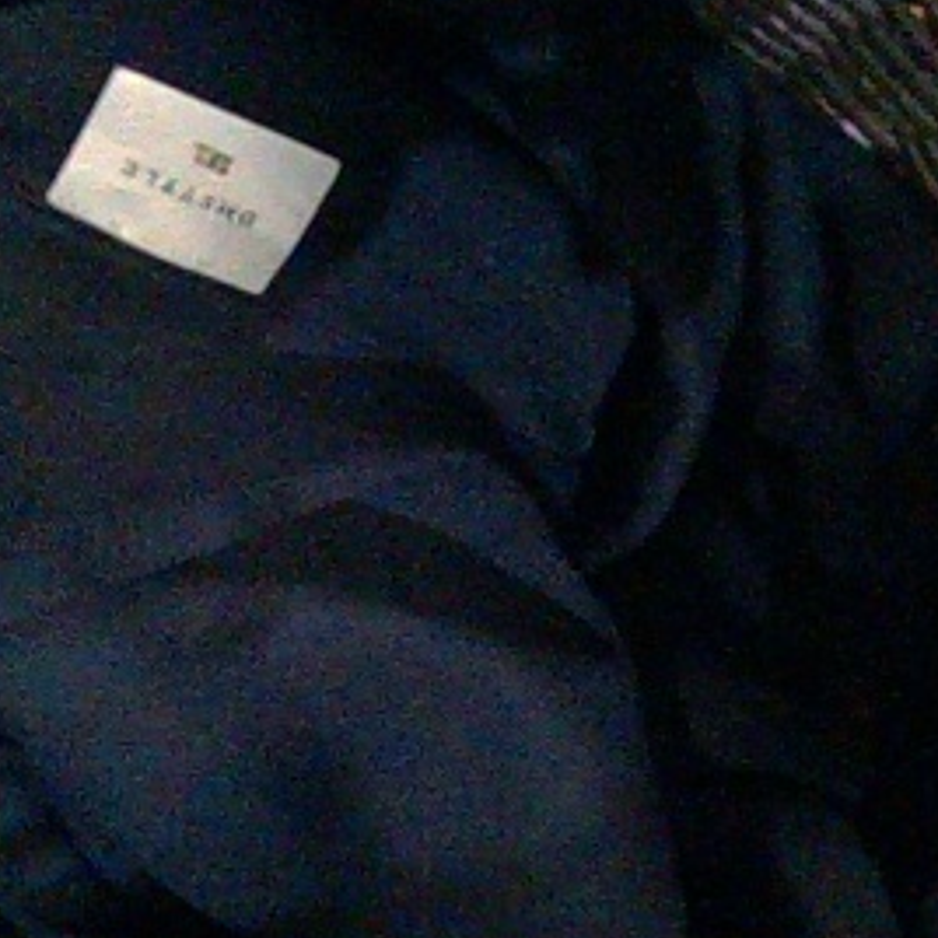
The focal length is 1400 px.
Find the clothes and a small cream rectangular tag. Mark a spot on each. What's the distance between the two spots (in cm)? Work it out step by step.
Clothes: at (334, 638), depth ≈ 20.3 cm
Small cream rectangular tag: at (194, 176), depth ≈ 20.9 cm
Difference across the image ≈ 7.2 cm
Depth difference = 20.9 - 20.3 = 0.6 cm
Total distance = sqrt(difference across the image^2 + depth difference^2) = sqrt(7.2^2 + 0.6^2) = 7.2 cm
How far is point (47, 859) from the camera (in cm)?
24.5
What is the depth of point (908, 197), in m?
0.269
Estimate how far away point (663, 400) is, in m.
0.244
